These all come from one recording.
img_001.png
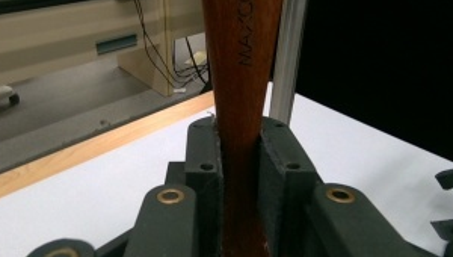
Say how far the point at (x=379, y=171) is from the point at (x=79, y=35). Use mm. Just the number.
1296
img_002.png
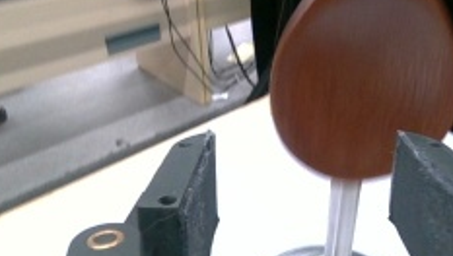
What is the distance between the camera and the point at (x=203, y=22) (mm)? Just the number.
1638
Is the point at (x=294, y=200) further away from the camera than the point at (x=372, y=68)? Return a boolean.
true
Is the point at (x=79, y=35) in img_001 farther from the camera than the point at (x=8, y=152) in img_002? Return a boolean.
false
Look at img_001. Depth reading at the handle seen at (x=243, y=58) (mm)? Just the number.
81
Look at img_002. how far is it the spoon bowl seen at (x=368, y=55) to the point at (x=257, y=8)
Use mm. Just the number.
1334
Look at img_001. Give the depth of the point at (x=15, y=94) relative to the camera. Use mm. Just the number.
1669
